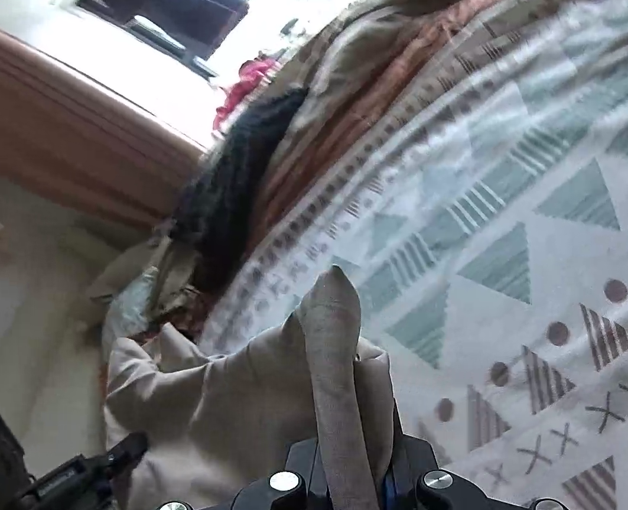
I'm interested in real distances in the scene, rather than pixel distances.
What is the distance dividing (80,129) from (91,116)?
90mm

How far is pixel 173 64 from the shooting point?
1.97 meters

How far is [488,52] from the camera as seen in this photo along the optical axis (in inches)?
16.40

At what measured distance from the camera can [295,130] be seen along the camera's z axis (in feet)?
2.53

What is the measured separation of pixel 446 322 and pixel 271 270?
1.313 ft

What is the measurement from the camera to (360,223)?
46.3 cm

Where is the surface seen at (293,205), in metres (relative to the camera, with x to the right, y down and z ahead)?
(-0.040, -0.093, 0.691)

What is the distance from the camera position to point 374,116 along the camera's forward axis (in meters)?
0.59

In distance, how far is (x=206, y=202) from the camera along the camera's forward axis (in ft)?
2.87

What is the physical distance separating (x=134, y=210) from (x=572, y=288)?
5.591 ft

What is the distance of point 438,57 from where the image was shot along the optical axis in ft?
1.65

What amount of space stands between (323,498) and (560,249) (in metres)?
0.22

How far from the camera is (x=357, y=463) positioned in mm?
86

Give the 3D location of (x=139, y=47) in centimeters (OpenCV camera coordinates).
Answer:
(-111.7, -134.9, 185.2)

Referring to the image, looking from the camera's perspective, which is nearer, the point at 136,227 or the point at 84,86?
the point at 84,86

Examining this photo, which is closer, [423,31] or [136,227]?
[423,31]

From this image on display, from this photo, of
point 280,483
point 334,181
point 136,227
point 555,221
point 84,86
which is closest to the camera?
point 280,483

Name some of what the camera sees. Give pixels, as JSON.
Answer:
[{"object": "beige garment", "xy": [234, 402]}]
